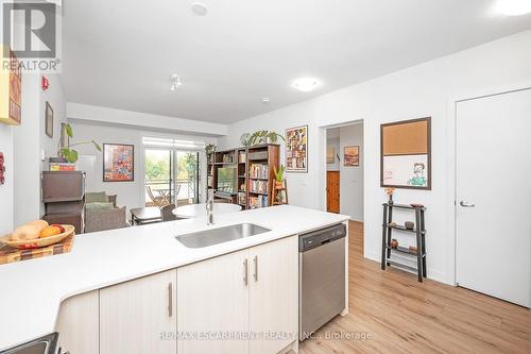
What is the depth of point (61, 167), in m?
2.256
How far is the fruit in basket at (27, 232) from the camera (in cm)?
113.9
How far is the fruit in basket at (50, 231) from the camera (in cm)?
122.9
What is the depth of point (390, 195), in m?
2.924
